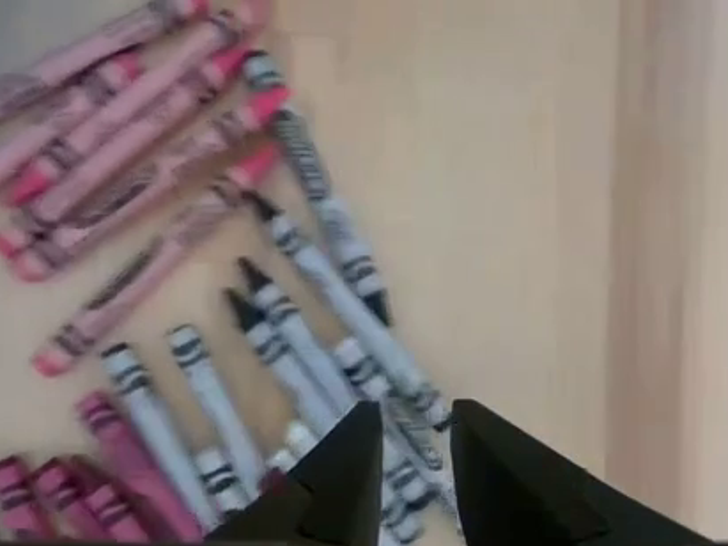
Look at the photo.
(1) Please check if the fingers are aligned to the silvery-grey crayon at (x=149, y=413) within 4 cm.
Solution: No.
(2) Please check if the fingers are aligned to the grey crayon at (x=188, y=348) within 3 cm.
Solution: No.
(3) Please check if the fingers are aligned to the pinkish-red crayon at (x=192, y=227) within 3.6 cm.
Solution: No.
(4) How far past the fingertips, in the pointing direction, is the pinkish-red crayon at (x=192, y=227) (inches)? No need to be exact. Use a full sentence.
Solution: Depth-wise, along the approach, the pinkish-red crayon at (x=192, y=227) lies in front of the fingers by 3 in.
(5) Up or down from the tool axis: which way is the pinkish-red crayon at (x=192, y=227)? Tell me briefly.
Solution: You'd move up.
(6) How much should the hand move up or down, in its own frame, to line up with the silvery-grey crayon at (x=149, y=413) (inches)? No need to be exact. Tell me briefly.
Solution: It's 1 in down in the gripper's frame.
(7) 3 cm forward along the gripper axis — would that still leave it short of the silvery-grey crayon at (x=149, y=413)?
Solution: Yes.
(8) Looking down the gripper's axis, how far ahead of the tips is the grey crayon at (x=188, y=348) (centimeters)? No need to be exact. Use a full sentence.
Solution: The remaining forward travel before the fingers are even with the grey crayon at (x=188, y=348) is 6 cm.
